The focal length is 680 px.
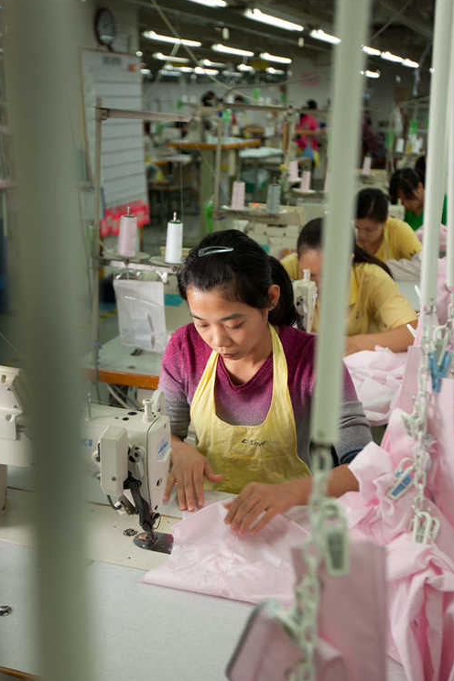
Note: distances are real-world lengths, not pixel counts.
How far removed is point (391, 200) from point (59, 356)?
643 cm

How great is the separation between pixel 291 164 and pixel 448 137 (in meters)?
5.08

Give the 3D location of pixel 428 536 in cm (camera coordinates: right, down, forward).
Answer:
(34, 33, 116)

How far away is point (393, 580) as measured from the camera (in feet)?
3.65

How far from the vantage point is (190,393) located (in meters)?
2.07

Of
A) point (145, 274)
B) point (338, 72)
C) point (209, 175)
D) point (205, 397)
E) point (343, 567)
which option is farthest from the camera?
point (209, 175)

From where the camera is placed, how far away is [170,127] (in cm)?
1424

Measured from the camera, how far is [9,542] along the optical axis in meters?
1.64

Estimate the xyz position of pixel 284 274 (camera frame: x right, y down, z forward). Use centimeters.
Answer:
(17, -20, 204)

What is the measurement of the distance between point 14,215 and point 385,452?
102cm

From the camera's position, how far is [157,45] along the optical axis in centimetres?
1244

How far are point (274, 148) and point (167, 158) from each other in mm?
1926

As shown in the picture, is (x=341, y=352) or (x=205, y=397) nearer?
(x=341, y=352)

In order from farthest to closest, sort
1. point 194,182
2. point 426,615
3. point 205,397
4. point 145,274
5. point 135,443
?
1. point 194,182
2. point 145,274
3. point 205,397
4. point 135,443
5. point 426,615

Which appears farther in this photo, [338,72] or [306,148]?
[306,148]

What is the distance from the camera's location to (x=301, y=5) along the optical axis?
9035 millimetres

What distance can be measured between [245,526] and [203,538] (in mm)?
105

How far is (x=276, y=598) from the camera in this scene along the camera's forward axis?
4.56ft

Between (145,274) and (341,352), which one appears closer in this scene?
(341,352)

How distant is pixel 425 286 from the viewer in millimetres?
1248

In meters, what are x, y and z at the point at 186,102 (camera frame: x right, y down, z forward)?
(-0.83, -4.87, 14.07)

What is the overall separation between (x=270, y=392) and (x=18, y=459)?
2.28 feet

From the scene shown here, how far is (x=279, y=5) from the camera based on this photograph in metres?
8.02
